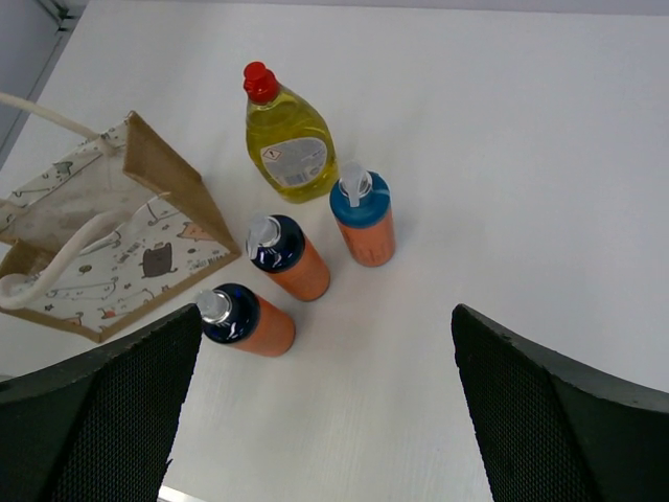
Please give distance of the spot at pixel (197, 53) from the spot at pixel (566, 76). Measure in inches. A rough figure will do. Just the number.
22
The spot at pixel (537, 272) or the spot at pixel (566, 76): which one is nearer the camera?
spot at pixel (537, 272)
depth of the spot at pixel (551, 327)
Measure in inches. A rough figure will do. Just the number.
17
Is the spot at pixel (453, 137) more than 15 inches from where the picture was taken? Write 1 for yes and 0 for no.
1
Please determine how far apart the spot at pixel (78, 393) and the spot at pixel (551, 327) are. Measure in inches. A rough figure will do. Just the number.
18
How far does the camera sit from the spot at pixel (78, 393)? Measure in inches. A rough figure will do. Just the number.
3
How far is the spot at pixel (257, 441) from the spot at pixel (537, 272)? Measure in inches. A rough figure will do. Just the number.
14
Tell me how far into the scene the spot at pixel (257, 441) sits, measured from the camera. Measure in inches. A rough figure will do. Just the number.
18
